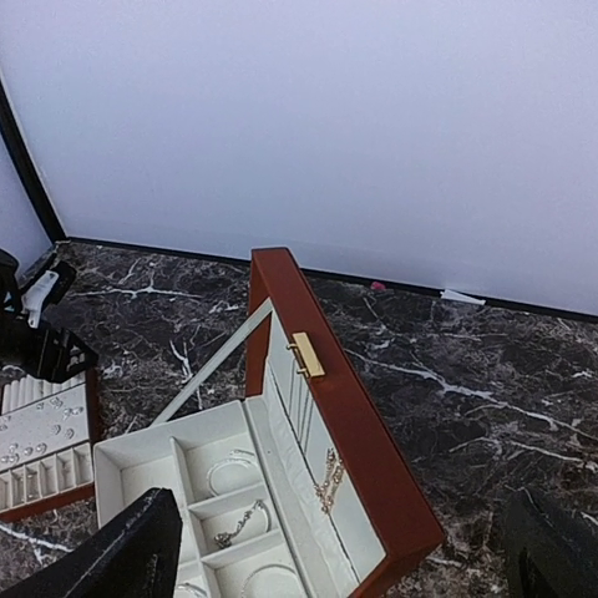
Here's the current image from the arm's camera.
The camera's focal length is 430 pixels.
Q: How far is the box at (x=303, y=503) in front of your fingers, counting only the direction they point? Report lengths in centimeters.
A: 15.0
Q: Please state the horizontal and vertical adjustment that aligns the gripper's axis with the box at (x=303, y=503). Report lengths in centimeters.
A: left 3.0, then down 19.3
